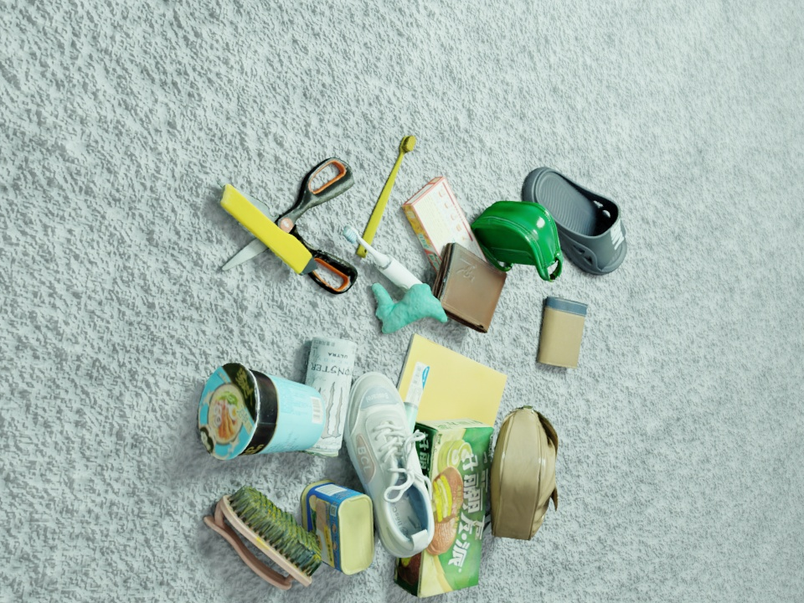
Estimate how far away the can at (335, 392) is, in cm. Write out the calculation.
Endpoints: (334, 338), (317, 454)
Real size ~ 14.9 cm
Apparent size = sqrt((334 - 317)**2 + (454 - 338)**2) = 117 px
Focal length ~ 770 px
Distance from the camera = focal length * real size / apparent size = 770 * 14.9 / 117 = 98.1 cm
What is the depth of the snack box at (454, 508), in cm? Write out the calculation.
Endpoints: (457, 420), (434, 595)
Real size ~ 25.4 cm
Apparent size = sqrt((457 - 434)**2 + (595 - 420)**2) = 177 px
Distance from the camera = focal length * real size / apparent size = 770 * 25.4 / 177 = 110.5 cm
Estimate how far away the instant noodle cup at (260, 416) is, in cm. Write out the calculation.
Endpoints: (198, 411), (324, 411)
Real size ~ 14.9 cm
Apparent size = 324 - 198 = 126 px
Distance from the camera = focal length * real size / apparent size = 770 * 14.9 / 126 = 91.1 cm
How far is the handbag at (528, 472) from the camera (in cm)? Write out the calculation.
Endpoints: (524, 406), (524, 540)
Real size ~ 19.7 cm
Apparent size = 540 - 406 = 134 px
Distance from the camera = focal length * real size / apparent size = 770 * 19.7 / 134 = 113.2 cm
